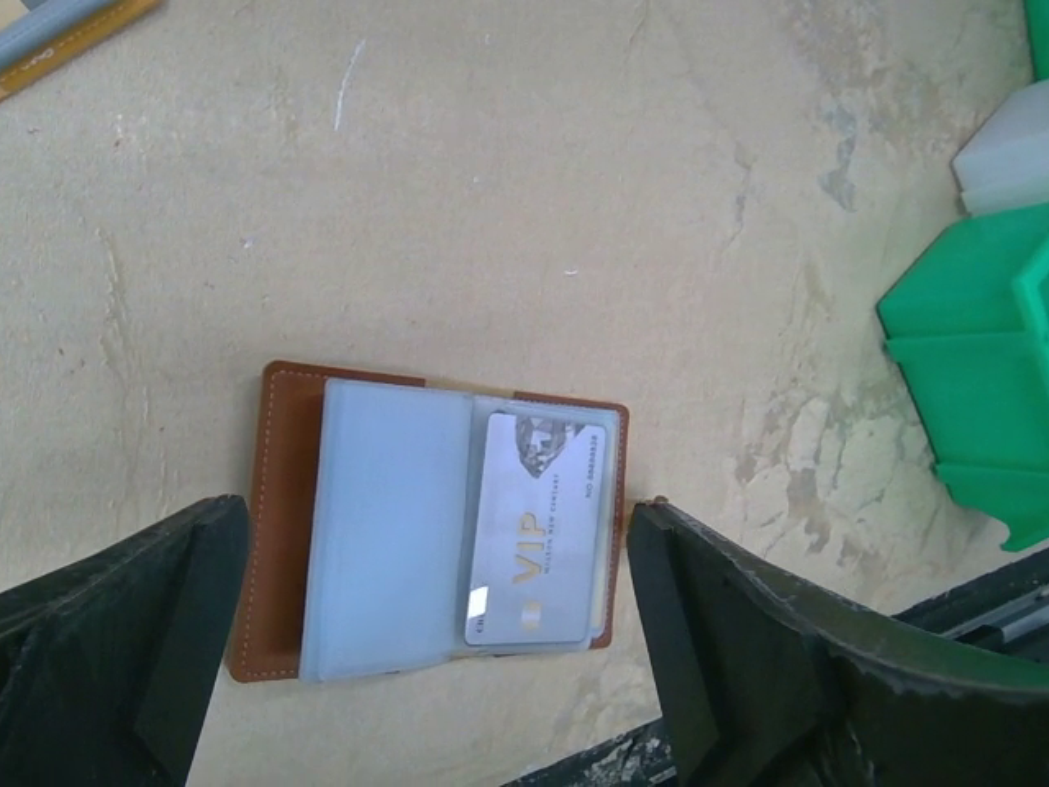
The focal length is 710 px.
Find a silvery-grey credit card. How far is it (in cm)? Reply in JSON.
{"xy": [543, 451], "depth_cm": 27.5}
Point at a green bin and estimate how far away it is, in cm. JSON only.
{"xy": [1017, 312], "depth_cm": 33.7}
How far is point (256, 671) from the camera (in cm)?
22.8
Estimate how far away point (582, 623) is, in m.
0.283
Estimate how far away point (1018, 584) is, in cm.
49.1
